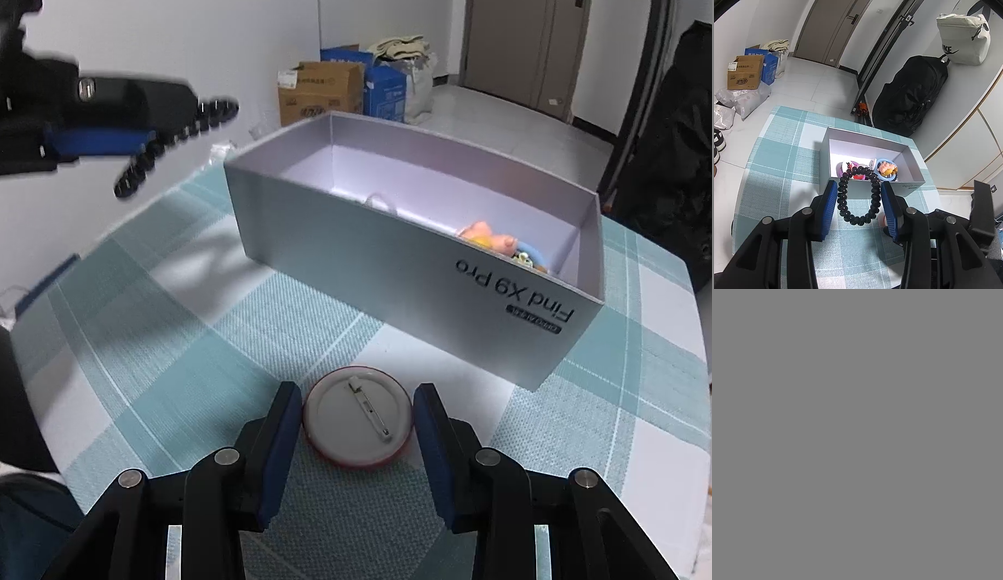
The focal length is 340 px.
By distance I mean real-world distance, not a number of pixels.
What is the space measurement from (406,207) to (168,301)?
0.165 m

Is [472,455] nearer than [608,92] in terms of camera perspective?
Yes

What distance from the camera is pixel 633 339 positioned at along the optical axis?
0.503 ft

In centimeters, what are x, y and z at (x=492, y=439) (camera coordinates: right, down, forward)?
(5.7, 6.2, 12.3)

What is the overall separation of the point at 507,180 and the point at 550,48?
235.9cm

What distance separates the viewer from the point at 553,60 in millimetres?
1561

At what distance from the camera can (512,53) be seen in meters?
1.721

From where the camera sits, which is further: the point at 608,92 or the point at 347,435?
the point at 608,92

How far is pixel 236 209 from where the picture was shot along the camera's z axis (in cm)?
17.5

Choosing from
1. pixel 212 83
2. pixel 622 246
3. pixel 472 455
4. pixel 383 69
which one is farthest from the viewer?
pixel 383 69

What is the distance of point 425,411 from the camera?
9.9cm

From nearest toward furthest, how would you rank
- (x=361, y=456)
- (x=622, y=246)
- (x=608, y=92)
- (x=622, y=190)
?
(x=361, y=456)
(x=622, y=246)
(x=622, y=190)
(x=608, y=92)

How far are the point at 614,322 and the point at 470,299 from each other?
0.405ft

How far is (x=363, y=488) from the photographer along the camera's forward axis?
111mm

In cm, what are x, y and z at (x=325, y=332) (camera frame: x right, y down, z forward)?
(-1.5, 2.1, 16.1)

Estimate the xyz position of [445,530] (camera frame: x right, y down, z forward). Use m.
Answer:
(0.033, 0.088, 0.098)

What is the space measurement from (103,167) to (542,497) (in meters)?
1.060

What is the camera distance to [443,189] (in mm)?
204

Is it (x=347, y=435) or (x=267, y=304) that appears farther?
(x=267, y=304)

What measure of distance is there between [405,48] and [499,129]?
68.4 cm

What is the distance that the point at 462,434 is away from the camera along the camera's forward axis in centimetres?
8.7

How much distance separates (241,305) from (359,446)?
100 millimetres

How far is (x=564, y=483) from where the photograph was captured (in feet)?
0.209
